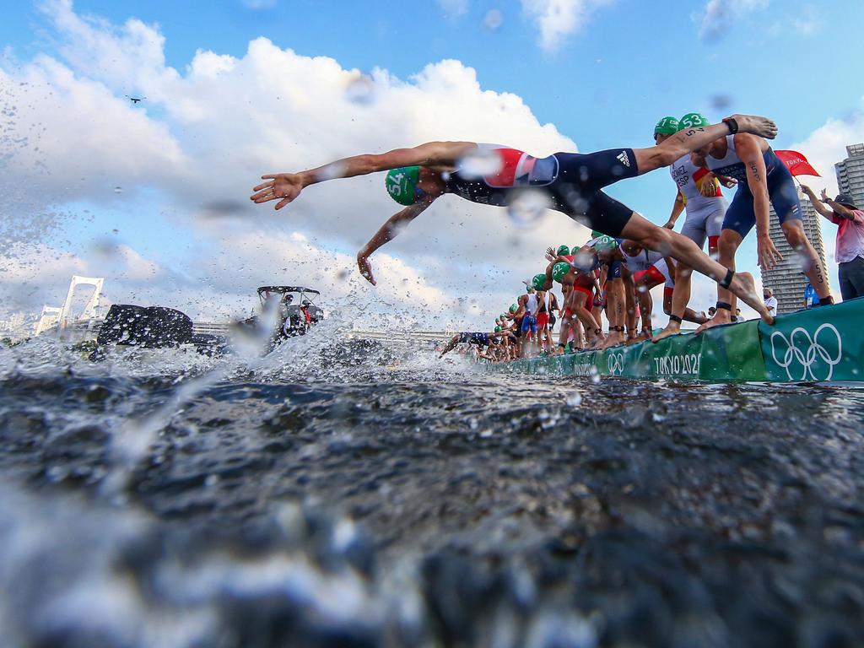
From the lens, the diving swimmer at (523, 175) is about 7.5 ft away.
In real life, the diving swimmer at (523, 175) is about 7.0 ft long.
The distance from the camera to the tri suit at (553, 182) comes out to 7.6 ft.
